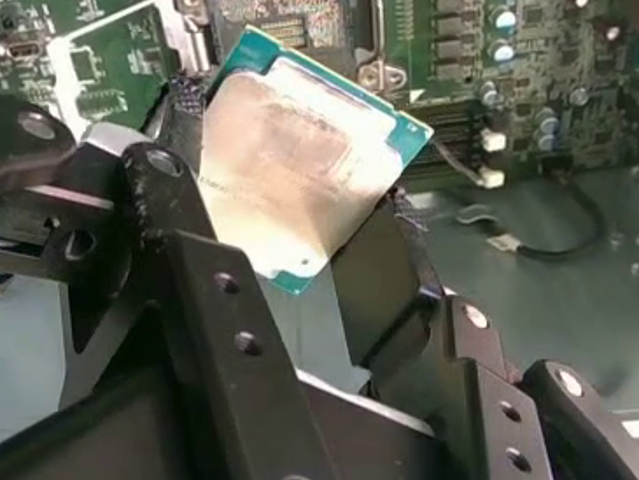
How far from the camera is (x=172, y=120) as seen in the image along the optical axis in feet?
0.420

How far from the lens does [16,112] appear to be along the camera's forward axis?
0.096m

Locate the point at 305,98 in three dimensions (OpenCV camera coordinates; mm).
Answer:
(-3, -27, 135)

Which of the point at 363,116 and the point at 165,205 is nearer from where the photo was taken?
the point at 165,205

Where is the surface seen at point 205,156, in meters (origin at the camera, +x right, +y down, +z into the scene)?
(-0.023, -0.017, 0.140)

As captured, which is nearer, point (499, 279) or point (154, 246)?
point (154, 246)

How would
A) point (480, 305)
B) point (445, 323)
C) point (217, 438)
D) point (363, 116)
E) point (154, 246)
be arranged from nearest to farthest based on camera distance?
point (217, 438) < point (154, 246) < point (445, 323) < point (363, 116) < point (480, 305)

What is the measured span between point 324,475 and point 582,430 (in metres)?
0.055

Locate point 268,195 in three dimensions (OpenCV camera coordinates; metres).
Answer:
(-0.011, -0.009, 0.147)

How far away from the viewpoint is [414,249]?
13.8cm

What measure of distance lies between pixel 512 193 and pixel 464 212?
1.09 inches

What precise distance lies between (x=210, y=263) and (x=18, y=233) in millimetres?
32

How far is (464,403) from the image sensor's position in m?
0.096

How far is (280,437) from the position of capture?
6.9 centimetres

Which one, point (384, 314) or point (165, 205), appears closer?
point (165, 205)

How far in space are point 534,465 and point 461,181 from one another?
0.868ft

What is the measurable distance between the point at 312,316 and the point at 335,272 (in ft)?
0.459

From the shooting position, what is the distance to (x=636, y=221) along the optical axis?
0.991ft

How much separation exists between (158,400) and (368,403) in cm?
3.1

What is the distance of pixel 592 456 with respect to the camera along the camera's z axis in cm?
10.5

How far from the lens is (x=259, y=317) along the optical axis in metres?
0.084

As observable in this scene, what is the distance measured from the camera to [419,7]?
11.53 inches

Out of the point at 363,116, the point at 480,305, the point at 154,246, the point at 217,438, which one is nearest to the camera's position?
the point at 217,438
